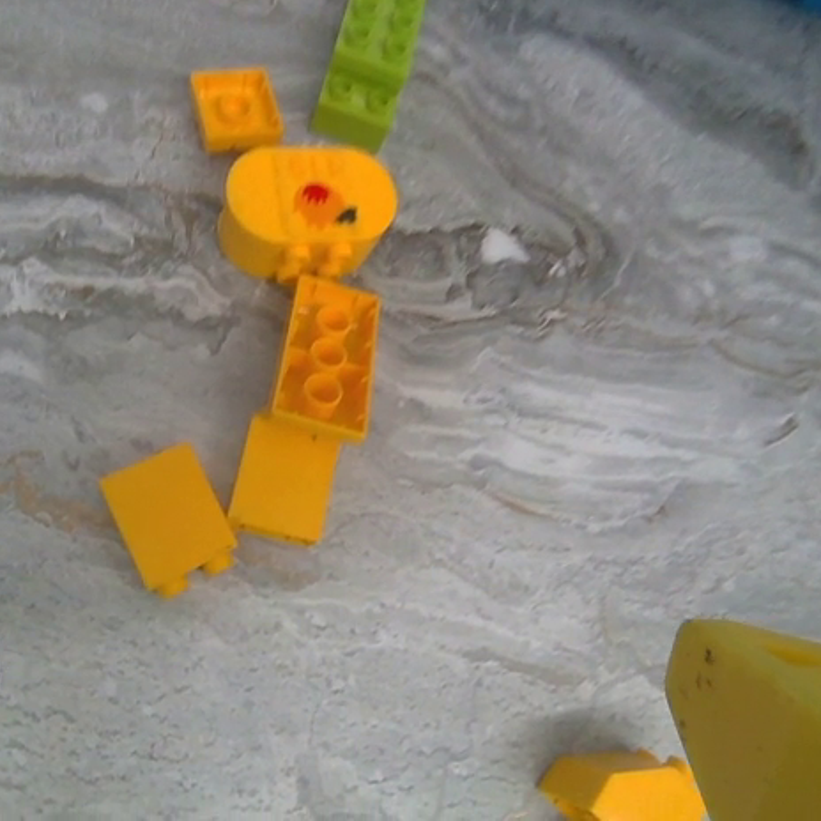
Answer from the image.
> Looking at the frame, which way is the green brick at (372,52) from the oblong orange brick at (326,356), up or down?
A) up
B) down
A)
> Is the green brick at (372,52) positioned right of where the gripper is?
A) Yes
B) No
A)
